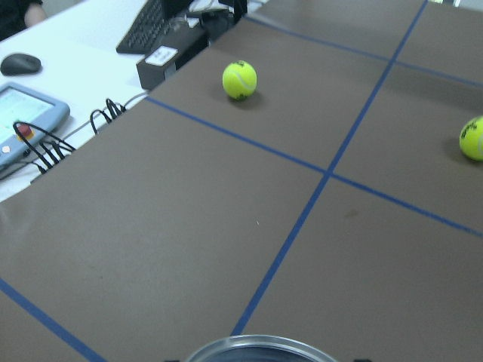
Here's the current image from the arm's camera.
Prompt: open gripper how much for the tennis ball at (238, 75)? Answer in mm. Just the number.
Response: 79

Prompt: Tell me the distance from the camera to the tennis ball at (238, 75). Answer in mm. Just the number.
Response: 767

